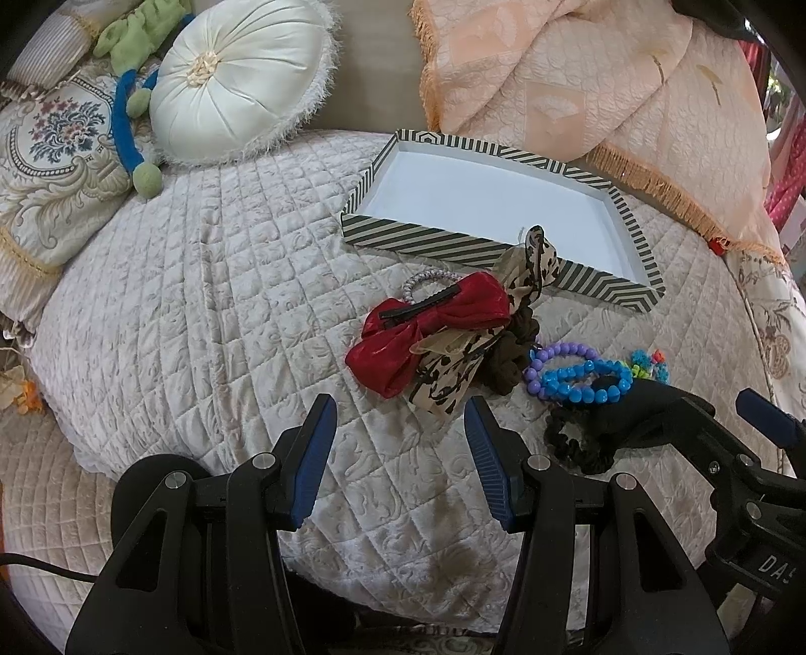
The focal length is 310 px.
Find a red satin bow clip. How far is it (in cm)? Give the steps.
Pixel: (382, 362)
Opposite edges: (352, 372), (496, 280)
Apparent span = √((496 - 352)² + (372 - 280)²) = 171 px
Real span ≈ 10.7 cm
Distance from the camera = focal length × real span / apparent span = 310 × 10.7 / 171 = 19.4 cm
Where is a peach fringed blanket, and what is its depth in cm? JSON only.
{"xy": [592, 108], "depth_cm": 31.5}
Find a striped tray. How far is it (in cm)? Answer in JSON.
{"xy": [362, 231], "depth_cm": 26.6}
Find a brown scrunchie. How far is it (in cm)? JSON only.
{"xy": [502, 367], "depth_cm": 19.0}
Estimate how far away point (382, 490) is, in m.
0.170
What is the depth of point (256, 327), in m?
0.230
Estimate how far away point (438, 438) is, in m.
0.187
